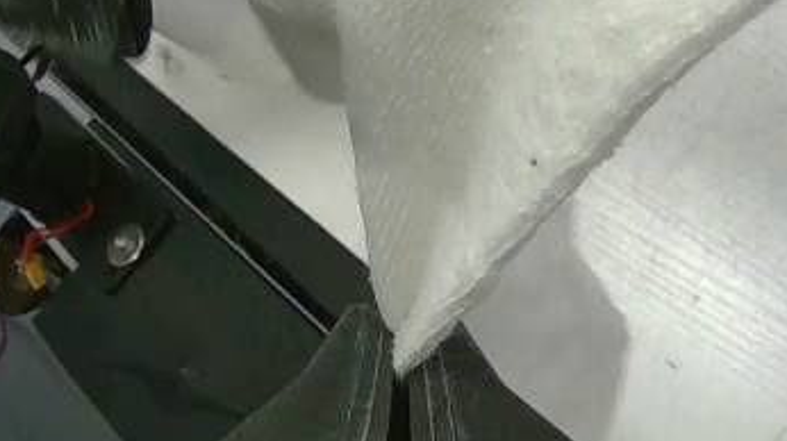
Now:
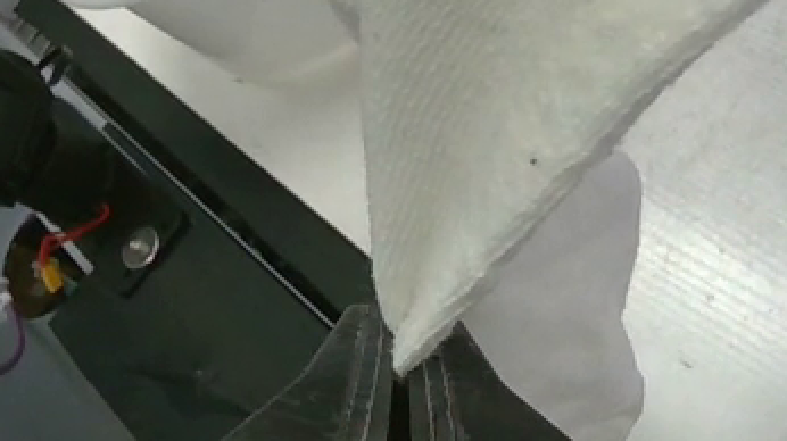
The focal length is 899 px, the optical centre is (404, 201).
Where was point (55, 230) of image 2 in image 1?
[40, 227]
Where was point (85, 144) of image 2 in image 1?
[70, 140]
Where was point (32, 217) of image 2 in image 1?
[16, 213]
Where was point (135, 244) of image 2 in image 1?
[120, 241]
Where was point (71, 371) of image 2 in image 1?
[54, 369]
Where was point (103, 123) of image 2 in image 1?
[88, 119]
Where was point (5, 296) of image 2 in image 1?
out of view
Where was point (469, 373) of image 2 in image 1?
on the gripper
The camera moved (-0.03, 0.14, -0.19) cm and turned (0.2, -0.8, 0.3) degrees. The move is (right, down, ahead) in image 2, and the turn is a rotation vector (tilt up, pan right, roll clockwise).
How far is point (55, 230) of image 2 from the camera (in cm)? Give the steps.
Match in image 1: (40, 227)
Lens distortion: small
With the camera's turn undone = (40, 227) rotated by (-0.2, 0.8, -0.3) degrees = (55, 232)
Parallax in y = 232 - 230 = 2 px, too small to triangulate
Depth by eye: about 64.2 cm
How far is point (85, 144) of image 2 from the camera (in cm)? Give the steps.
Match in image 1: (70, 140)
Lens distortion: small
With the camera's turn undone = (70, 140) rotated by (-0.2, 0.8, -0.3) degrees = (84, 145)
Parallax in x = 84 - 85 = -1 px, too small to triangulate
Depth by eye: about 61.2 cm
